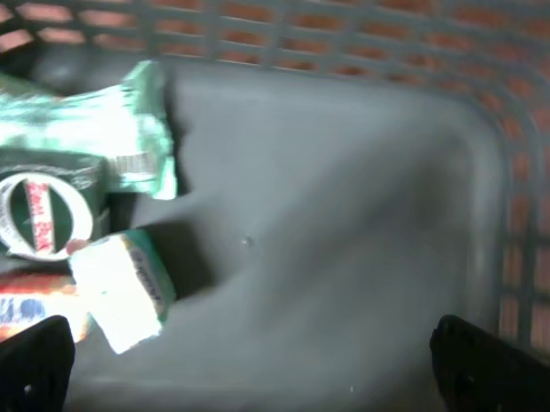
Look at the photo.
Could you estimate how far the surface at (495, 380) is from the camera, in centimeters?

Approx. 7.2 cm.

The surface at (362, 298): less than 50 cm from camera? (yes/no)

Yes.

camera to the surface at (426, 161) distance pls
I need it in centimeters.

Approx. 27.8 cm.

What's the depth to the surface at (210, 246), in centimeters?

Approx. 25.1 cm.

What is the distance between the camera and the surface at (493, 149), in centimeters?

Approx. 27.9 cm.

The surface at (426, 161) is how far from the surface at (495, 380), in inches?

Approx. 8.9 in.

